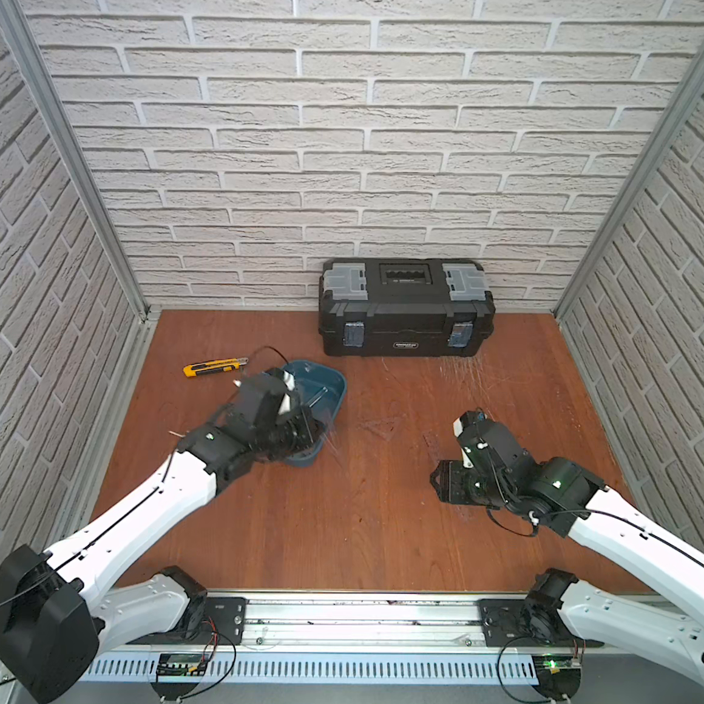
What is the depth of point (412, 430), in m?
1.001
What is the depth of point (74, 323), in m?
0.947
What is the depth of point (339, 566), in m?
0.819
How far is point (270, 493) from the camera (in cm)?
89.5
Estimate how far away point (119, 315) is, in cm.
116.7
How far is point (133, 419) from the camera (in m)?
1.018
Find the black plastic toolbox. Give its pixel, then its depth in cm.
(368, 307), 100.2 cm
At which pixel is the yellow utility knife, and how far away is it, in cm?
(226, 365), 109.3 cm
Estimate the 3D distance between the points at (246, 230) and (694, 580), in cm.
100.6
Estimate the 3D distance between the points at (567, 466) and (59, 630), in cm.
56.4
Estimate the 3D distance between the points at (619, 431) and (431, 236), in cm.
63.8
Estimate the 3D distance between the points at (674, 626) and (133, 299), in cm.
127.3
